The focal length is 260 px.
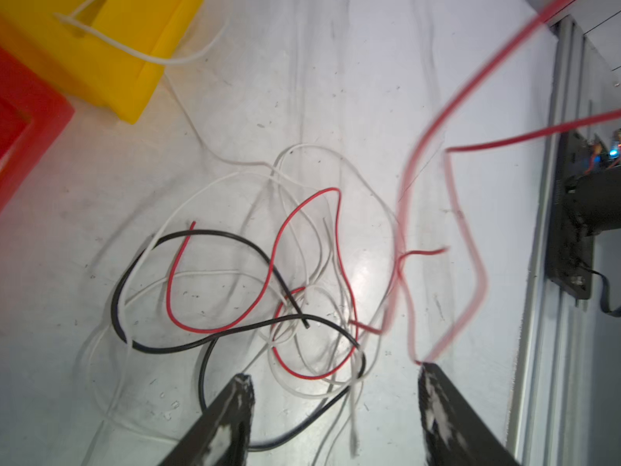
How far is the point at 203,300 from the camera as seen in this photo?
5.67 inches

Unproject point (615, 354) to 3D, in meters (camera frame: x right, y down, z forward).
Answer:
(0.361, 0.135, 0.293)

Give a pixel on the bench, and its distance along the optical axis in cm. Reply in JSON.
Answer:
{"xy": [299, 80], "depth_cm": 18.5}

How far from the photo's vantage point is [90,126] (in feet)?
0.448

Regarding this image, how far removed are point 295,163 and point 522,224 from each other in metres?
0.247

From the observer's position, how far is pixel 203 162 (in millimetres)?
154

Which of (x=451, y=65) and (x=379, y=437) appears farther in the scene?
(x=451, y=65)

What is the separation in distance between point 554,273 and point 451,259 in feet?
0.457

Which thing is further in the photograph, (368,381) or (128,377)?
(368,381)

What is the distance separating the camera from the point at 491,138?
26.1 cm

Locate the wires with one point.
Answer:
[199,233]

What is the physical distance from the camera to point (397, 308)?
0.190 metres

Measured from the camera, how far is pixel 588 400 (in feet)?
0.859

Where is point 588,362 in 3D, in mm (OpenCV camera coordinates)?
(303, 132, 271)

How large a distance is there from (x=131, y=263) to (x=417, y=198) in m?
0.198

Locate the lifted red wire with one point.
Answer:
(433, 130)

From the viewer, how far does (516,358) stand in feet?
0.759

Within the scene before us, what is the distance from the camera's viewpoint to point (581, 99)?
345 millimetres

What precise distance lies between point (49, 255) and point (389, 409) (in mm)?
208

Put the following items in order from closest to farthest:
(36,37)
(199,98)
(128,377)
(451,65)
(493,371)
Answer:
1. (36,37)
2. (128,377)
3. (199,98)
4. (493,371)
5. (451,65)
